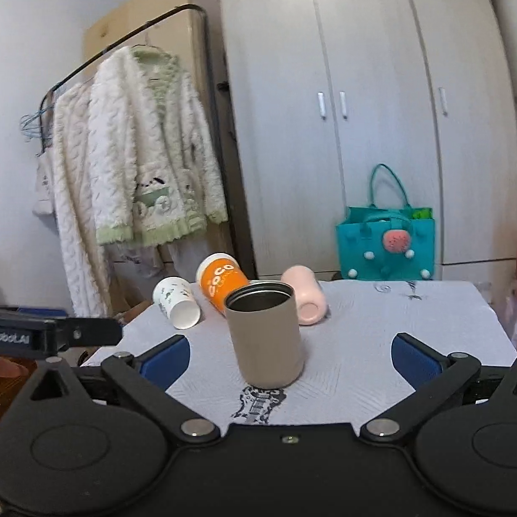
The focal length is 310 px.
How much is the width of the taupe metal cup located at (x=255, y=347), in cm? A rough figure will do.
7
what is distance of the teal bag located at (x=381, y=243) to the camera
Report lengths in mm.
879
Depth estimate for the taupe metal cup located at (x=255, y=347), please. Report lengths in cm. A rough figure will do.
31
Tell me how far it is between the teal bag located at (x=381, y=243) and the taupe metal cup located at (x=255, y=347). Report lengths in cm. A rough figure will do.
67
